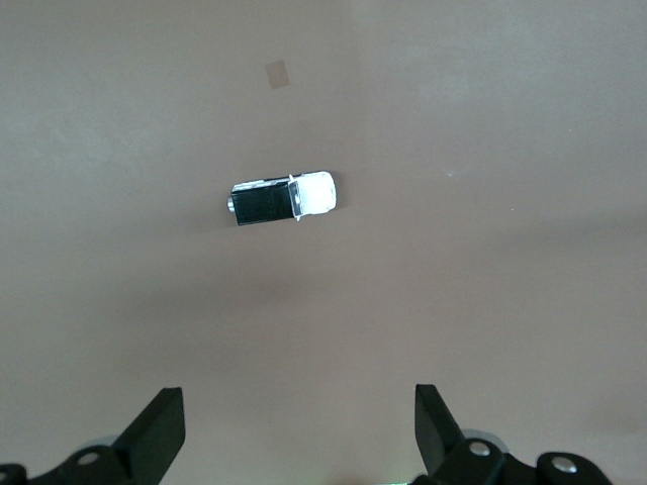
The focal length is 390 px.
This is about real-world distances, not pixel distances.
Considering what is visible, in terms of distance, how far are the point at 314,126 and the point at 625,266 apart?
0.45 meters

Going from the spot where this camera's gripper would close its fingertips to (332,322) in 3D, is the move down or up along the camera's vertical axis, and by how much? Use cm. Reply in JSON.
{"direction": "down", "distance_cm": 4.7}

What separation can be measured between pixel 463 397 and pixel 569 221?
29.5cm

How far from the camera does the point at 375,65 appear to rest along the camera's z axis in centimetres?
46.0

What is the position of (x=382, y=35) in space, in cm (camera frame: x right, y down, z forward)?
(6.5, -24.4, 45.0)

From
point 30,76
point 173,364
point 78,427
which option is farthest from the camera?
point 78,427

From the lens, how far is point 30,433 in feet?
2.15

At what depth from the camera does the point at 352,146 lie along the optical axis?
1.606ft

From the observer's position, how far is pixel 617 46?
44.0 cm

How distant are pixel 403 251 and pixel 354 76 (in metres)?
0.23

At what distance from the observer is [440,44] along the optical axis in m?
0.45

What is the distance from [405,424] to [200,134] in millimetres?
521

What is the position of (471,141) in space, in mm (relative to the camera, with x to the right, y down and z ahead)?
(178, -129, 479)

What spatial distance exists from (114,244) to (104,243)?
1.5 centimetres

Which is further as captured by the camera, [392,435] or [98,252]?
[392,435]

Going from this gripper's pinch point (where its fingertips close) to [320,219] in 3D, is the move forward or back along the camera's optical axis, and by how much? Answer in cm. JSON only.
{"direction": "forward", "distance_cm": 35.6}

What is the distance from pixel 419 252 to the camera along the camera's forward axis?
0.53m

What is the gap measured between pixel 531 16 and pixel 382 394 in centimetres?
53.0

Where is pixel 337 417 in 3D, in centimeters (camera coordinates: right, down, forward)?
(1.7, 26.9, 61.3)

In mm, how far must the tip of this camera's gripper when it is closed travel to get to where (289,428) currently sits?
516

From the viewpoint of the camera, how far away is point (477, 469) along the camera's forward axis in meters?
0.10

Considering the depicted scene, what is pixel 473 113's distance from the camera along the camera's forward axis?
1.540 feet

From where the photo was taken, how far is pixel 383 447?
62.5 cm

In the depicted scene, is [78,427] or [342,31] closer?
[342,31]

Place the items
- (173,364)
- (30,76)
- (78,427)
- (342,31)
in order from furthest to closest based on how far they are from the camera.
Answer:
(78,427) → (173,364) → (30,76) → (342,31)

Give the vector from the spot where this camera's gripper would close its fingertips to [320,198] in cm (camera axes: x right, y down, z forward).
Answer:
(0.3, -12.2, 32.3)

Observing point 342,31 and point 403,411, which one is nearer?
point 342,31
